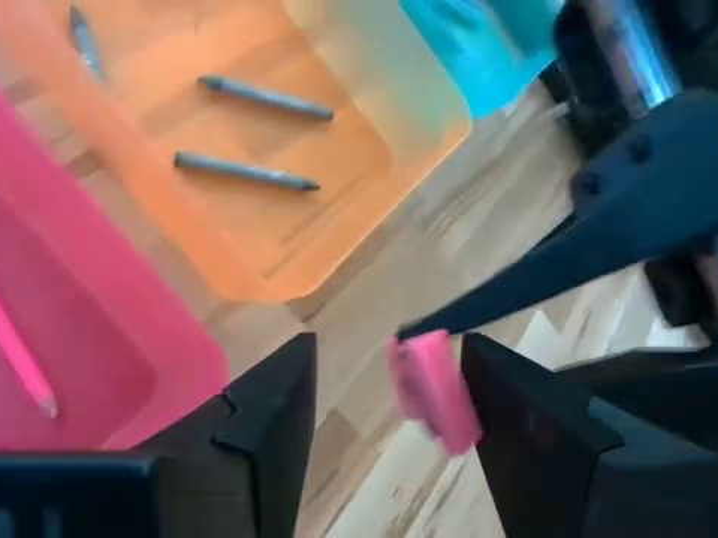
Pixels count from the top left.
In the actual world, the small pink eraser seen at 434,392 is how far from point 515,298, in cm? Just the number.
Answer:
3.7
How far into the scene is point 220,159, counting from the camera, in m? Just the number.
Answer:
0.269
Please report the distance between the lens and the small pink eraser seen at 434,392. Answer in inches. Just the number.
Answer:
3.9
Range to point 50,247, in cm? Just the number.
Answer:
21.7
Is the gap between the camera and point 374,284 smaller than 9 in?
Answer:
no
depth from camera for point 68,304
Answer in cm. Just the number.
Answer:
21.6
